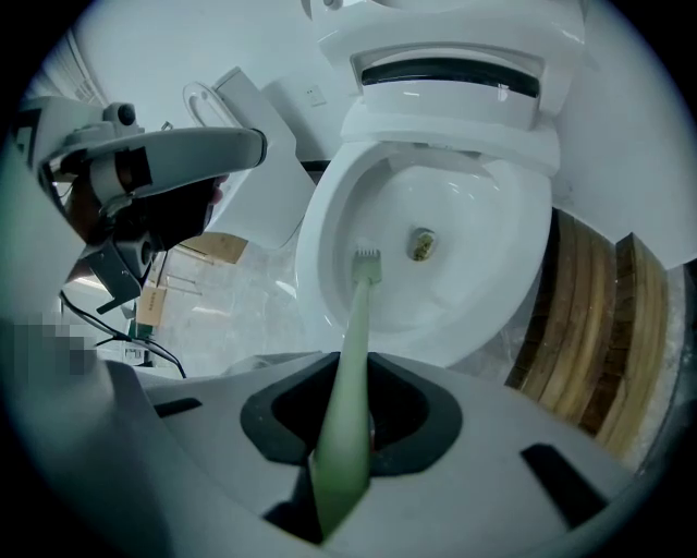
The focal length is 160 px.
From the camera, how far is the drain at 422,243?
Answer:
Roughly 47.2 cm from the viewpoint.
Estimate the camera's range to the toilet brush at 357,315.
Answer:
The toilet brush at 357,315 sits about 12.7 cm away.
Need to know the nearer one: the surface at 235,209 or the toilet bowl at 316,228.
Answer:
Going with the toilet bowl at 316,228.
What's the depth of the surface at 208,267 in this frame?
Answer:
That's 126.7 cm.
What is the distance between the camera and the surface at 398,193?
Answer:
Maybe 38.5 cm.
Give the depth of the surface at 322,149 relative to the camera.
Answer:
77.7 cm or so.
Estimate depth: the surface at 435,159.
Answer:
30.5 cm from the camera.
